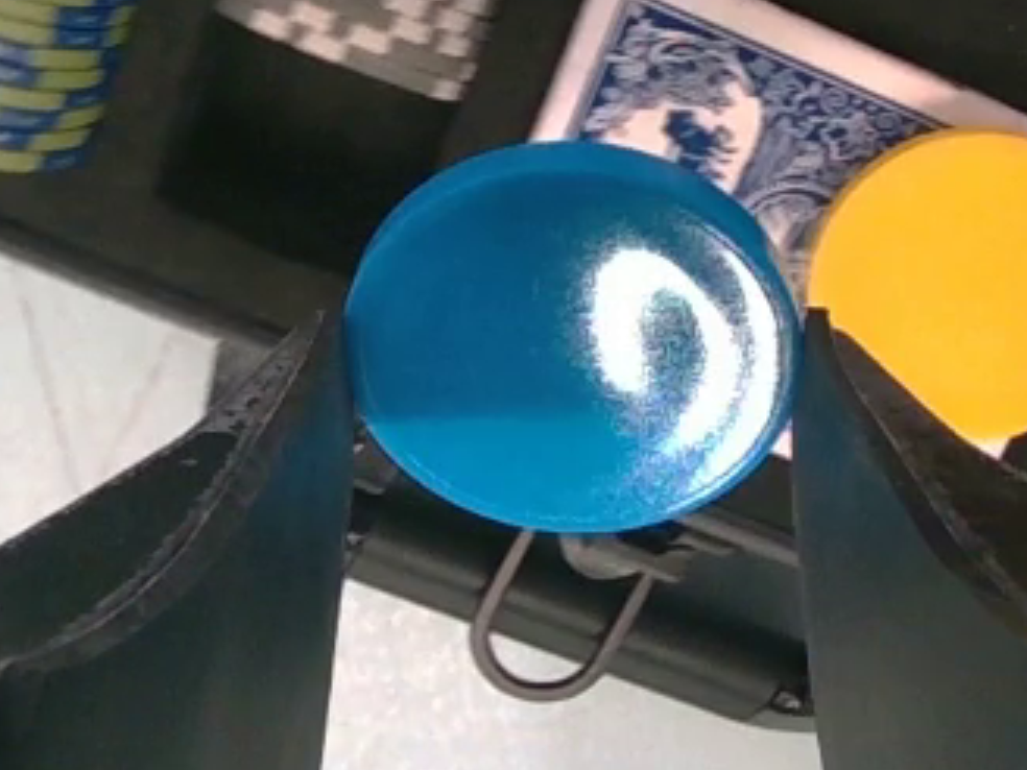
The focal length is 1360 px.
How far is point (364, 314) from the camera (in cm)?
13.8
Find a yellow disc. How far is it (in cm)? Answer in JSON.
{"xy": [972, 261], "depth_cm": 20.6}
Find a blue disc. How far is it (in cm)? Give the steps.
Position in the image: (574, 317)
Endpoints: (349, 336), (796, 336)
Apparent size = 796 - 349 = 447 px
Actual size ~ 4.5 cm
Depth = focal length * actual size / apparent size = 1360 * 4.5 / 447 = 13.7 cm
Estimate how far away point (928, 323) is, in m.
0.21
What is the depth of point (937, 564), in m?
0.08
